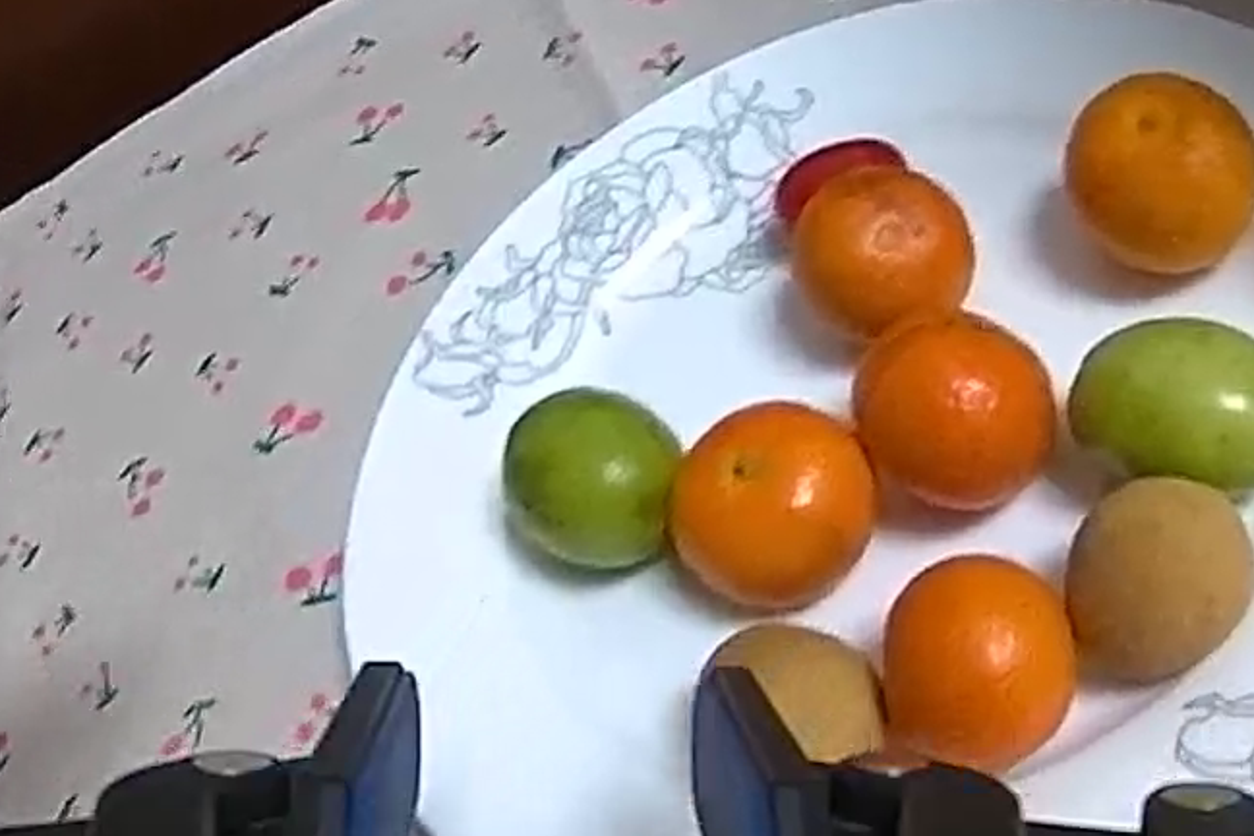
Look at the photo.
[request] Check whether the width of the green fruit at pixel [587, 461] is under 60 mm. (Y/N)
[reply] Y.
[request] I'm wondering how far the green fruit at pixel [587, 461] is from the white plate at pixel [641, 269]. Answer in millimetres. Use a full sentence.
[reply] As the crow flies, the white plate at pixel [641, 269] to the green fruit at pixel [587, 461] is 69 mm.
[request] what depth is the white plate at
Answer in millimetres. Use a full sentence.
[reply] The white plate sits 292 mm from the camera.
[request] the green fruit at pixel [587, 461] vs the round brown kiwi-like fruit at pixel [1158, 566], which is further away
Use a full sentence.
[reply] Between the green fruit at pixel [587, 461] and the round brown kiwi-like fruit at pixel [1158, 566], the more distant from the lens is the green fruit.
